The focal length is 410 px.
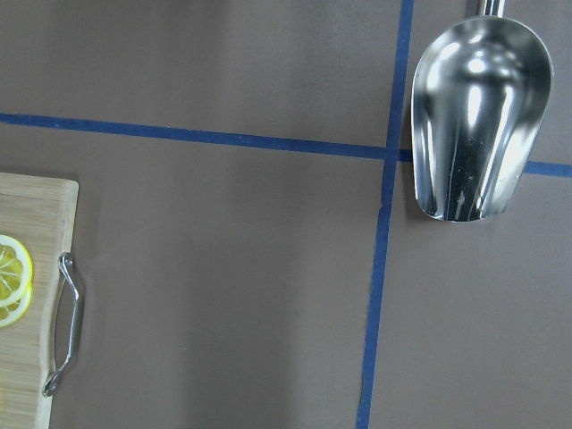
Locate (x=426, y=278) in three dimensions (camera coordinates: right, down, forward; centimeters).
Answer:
(11.2, 5.2, 33.1)

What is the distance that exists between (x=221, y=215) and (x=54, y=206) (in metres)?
0.137

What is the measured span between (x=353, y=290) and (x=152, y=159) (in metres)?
0.201

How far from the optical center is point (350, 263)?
1.102ft

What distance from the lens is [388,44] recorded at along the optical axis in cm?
34.0

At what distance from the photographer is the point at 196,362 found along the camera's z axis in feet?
1.123

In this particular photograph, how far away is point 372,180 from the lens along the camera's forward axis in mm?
337

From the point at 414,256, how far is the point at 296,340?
0.385ft

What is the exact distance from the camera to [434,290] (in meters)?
0.330

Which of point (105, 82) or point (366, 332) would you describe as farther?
point (105, 82)

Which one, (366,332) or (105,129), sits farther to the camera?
(105,129)

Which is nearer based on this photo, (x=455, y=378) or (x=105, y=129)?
(x=455, y=378)

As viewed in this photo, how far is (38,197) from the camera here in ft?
1.118

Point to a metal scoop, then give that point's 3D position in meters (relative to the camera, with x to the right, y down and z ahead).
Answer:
[478, 115], at (0.139, -0.071, 0.301)

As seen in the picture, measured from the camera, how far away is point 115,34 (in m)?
0.359

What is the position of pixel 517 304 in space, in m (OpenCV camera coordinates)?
(0.181, 0.072, 0.325)

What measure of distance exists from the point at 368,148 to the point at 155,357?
0.248 metres

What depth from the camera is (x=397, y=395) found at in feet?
1.080
